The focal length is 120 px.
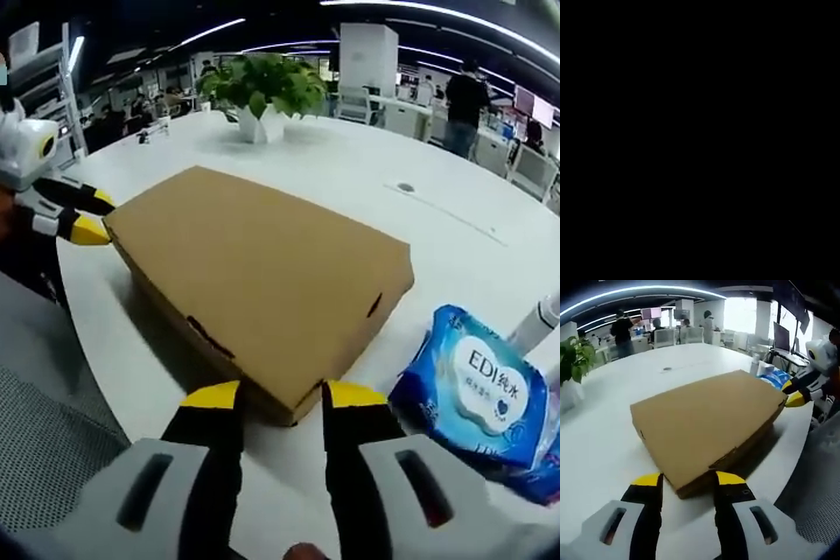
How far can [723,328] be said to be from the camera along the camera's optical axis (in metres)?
4.228

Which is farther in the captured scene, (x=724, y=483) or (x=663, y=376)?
(x=663, y=376)

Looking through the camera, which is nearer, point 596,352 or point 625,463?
point 625,463

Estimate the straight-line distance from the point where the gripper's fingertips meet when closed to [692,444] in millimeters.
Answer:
25

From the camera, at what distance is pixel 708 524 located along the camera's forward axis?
0.135 metres

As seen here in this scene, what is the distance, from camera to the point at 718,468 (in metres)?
0.130

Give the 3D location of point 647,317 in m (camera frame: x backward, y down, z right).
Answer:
(-2.101, -2.626, -1.267)

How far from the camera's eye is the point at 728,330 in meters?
3.807

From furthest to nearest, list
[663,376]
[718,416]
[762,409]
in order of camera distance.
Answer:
[663,376]
[762,409]
[718,416]

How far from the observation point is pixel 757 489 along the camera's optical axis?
17.6 centimetres

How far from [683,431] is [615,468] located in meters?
0.169

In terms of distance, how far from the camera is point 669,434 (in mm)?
139

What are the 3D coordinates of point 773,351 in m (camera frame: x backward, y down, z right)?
(-0.727, -0.527, 0.593)

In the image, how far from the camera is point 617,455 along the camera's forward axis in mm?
205

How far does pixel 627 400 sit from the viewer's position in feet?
1.125

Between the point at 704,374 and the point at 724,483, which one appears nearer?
the point at 724,483

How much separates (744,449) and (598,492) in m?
0.266

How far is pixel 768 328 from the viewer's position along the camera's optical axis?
10.289 ft

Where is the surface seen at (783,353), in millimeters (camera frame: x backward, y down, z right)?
(-714, -527, 685)

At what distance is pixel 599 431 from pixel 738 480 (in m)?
0.331

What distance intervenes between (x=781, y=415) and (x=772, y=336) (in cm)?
491.7

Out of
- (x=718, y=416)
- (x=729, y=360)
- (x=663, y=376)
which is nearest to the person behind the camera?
(x=718, y=416)

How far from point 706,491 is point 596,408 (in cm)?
41.2

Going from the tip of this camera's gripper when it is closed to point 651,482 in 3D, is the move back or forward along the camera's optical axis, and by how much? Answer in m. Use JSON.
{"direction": "back", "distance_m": 0.037}

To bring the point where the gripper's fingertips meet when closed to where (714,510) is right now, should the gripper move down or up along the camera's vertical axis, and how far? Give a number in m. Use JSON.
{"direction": "down", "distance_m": 0.090}

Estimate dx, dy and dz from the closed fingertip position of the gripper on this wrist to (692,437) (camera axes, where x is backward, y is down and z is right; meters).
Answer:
(-0.015, -0.030, 0.006)

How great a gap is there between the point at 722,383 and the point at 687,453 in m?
0.167
